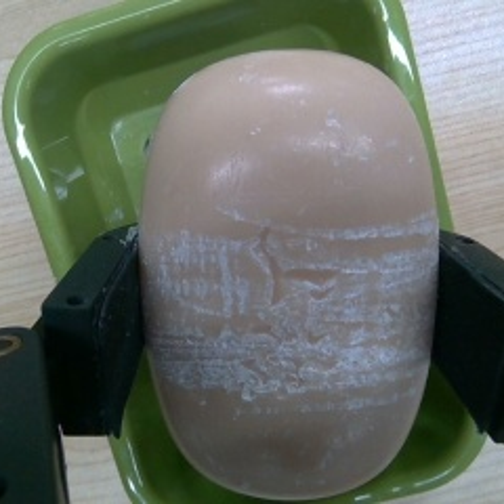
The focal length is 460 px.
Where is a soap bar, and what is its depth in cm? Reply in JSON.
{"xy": [288, 225], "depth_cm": 6.9}
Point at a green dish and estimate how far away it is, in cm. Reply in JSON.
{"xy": [99, 68], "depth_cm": 11.0}
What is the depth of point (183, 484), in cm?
12.4
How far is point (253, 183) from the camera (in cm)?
6.9
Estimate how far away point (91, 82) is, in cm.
11.4
